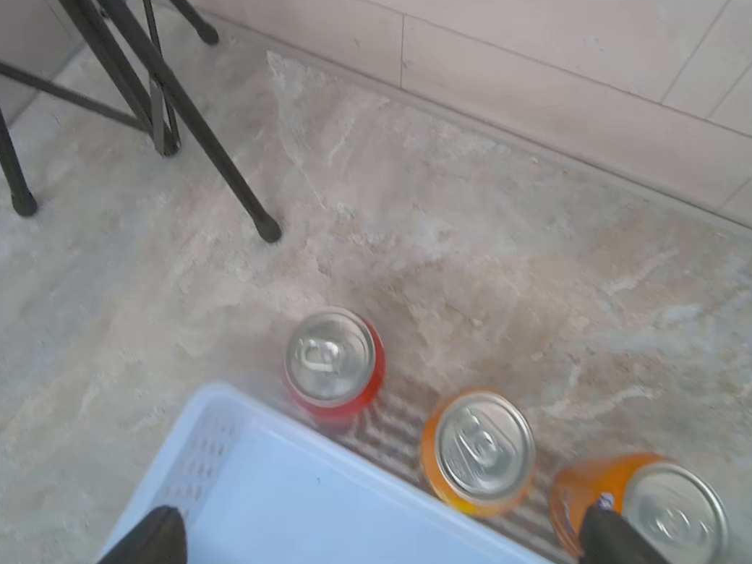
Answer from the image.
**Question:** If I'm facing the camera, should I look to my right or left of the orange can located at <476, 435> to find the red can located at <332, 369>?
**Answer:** right

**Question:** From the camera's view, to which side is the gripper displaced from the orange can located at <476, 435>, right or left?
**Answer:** left

